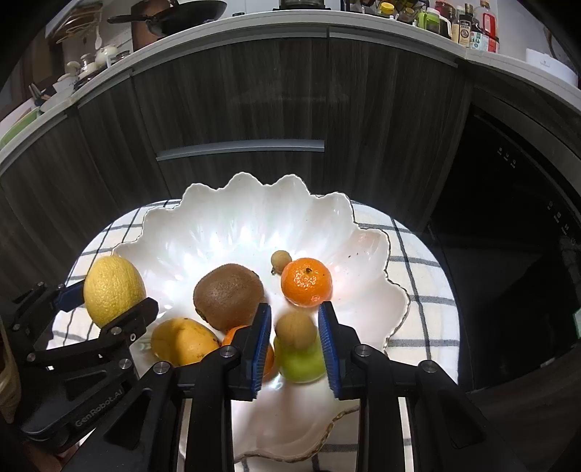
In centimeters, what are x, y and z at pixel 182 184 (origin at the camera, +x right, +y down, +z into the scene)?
(-41.7, -24.4, 74.3)

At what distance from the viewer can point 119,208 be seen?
0.856 meters

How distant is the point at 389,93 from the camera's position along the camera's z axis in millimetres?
444

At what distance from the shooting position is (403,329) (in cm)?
20.1

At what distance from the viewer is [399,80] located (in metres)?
0.406

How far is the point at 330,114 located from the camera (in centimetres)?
52.1

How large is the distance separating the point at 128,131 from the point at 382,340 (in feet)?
2.993

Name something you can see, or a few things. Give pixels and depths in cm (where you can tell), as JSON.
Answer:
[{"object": "lemon", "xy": [114, 290], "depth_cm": 11.2}, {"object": "green fruit", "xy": [301, 361], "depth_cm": 14.5}, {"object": "small brown fruit", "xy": [296, 328], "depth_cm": 15.5}, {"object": "bottles", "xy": [468, 31]}, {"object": "kiwi", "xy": [228, 296], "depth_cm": 17.5}, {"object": "mango", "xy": [181, 341], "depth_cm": 15.7}]

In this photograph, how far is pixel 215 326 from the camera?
174 mm

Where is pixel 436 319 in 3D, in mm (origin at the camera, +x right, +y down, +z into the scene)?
(158, 77, 203)

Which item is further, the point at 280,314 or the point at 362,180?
the point at 362,180

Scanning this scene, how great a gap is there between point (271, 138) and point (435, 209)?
595 mm

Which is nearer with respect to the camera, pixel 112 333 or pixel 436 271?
pixel 112 333

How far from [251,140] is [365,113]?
339mm

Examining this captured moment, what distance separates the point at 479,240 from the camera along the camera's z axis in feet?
1.401

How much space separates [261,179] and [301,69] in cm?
37.9

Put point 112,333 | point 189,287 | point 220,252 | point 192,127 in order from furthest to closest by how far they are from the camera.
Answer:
point 192,127, point 220,252, point 189,287, point 112,333

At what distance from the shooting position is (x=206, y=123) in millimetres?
560
